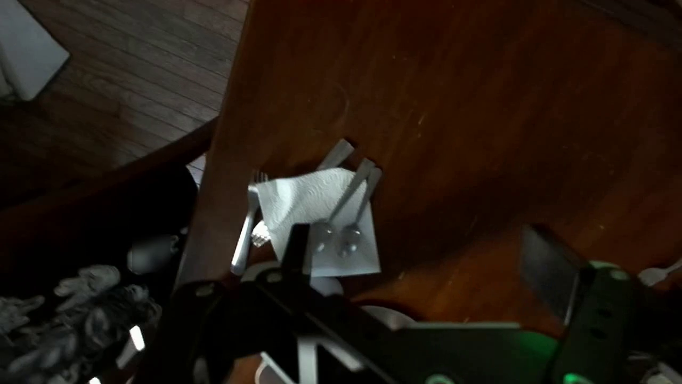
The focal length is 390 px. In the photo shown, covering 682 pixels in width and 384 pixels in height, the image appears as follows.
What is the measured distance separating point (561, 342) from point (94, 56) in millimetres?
1622

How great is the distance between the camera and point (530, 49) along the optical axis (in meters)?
0.426

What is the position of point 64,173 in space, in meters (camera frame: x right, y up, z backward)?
(-1.099, 0.082, -1.545)

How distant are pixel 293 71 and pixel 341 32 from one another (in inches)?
2.78

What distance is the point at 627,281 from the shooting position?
0.371 ft

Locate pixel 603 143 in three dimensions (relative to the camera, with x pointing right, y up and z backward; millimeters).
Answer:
(308, 59, -463)

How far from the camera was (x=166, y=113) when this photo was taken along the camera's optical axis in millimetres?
1401

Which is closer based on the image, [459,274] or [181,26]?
[459,274]

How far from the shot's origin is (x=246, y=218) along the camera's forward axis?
0.552 metres

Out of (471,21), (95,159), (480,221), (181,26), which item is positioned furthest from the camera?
(95,159)

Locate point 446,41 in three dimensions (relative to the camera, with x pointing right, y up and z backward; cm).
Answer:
(11.4, 16.7, -43.0)

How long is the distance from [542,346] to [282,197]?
1.486 feet

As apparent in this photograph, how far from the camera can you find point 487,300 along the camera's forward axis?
58.0 centimetres

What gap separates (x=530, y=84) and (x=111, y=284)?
653 mm

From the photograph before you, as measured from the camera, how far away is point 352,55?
1.463 ft

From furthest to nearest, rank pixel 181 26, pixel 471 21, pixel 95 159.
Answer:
pixel 95 159 → pixel 181 26 → pixel 471 21

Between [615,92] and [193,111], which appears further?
[193,111]

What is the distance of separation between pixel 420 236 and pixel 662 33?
34.6cm

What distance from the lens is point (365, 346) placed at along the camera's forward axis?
3.18 inches

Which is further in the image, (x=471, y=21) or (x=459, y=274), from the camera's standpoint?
(x=459, y=274)

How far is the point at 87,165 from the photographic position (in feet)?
4.994

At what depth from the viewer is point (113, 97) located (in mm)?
1395

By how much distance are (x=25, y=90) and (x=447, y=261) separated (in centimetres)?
157.1
